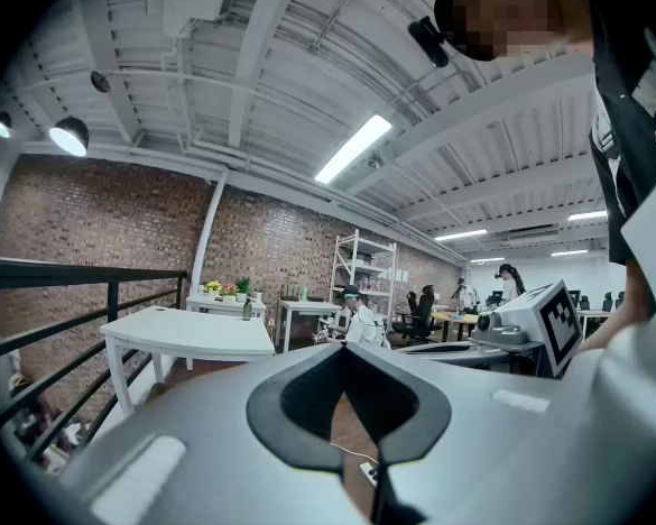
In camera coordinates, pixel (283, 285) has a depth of 271 cm.
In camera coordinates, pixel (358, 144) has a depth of 147 cm.
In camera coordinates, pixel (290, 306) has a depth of 215 cm.
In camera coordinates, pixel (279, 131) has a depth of 191 cm.
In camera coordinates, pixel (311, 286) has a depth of 297 cm.
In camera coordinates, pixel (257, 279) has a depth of 250 cm.
